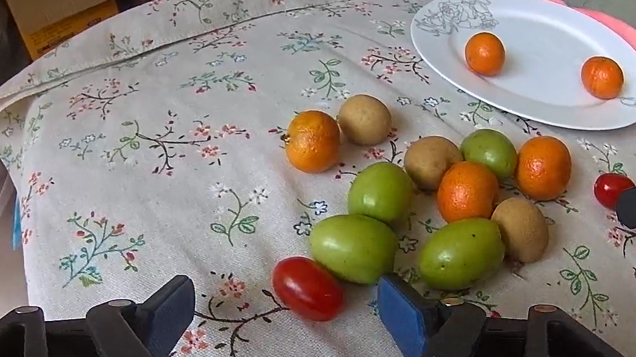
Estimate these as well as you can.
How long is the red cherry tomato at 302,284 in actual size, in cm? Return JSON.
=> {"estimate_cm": 3.0}
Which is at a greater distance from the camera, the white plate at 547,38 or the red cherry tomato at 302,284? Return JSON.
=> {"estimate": "white plate"}
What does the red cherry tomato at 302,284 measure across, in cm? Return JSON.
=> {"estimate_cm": 2.0}
